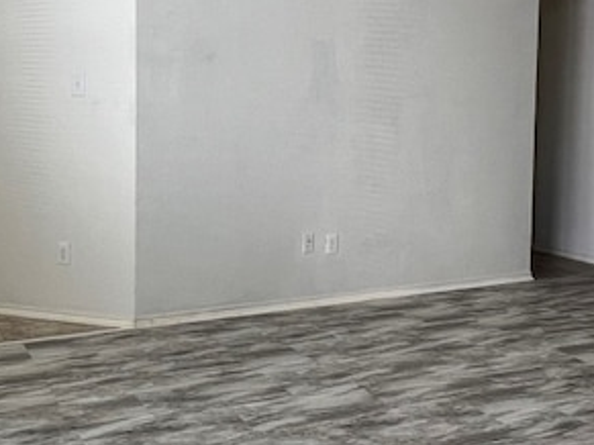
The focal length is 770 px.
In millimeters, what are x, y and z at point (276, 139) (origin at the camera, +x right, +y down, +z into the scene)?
(-128, -517, 4720)

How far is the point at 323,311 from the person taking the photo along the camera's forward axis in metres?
4.87

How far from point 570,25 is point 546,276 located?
7.37 feet

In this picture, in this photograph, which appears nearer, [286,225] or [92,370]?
[92,370]

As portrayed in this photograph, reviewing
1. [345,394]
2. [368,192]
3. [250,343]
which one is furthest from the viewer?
[368,192]

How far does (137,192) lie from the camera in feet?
14.2

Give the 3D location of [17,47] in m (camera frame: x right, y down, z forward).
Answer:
(-1.64, -1.02, 4.38)

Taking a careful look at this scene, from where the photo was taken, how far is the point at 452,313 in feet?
16.1

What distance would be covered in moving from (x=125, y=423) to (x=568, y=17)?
17.3 feet

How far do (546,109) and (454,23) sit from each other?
2.03 m

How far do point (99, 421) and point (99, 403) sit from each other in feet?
0.62

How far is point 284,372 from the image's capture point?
3773 mm

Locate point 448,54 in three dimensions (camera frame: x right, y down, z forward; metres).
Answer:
(1.05, -1.18, 5.29)

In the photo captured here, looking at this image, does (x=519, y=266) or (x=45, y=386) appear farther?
(x=519, y=266)

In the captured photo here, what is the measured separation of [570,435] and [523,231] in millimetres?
2873

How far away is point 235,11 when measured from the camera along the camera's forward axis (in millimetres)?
4488

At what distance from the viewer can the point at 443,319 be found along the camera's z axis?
15.6 ft

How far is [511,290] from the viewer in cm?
552

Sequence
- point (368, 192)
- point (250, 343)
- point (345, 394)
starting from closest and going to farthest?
point (345, 394)
point (250, 343)
point (368, 192)

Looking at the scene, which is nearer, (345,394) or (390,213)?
(345,394)

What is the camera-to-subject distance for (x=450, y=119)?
5372 millimetres

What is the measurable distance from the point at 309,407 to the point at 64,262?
1894 millimetres

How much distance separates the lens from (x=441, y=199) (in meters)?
5.41
